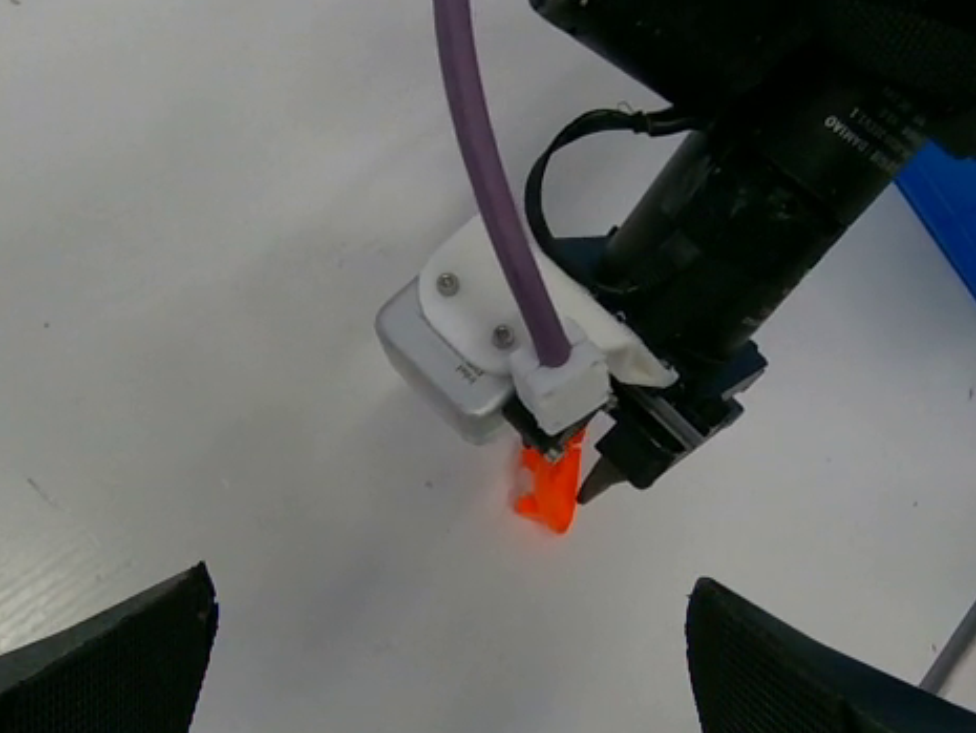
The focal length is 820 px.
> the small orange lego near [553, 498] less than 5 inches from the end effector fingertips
No.
